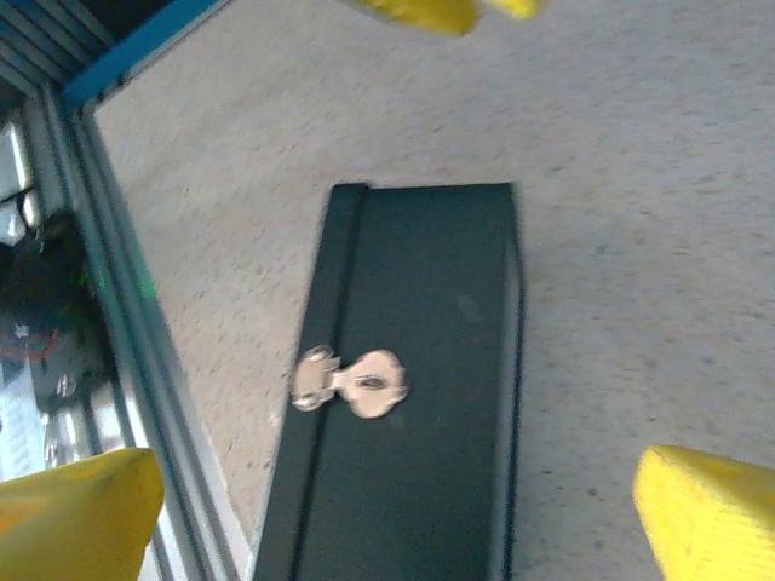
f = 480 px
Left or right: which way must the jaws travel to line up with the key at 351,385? left
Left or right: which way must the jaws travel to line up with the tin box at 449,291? right
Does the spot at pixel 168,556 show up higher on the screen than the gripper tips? no
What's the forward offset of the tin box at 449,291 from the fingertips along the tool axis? roughly 8.5cm
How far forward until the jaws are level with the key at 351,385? roughly 6.6cm
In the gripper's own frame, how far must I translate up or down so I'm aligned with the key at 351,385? 2.9cm down
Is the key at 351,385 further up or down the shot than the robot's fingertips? up
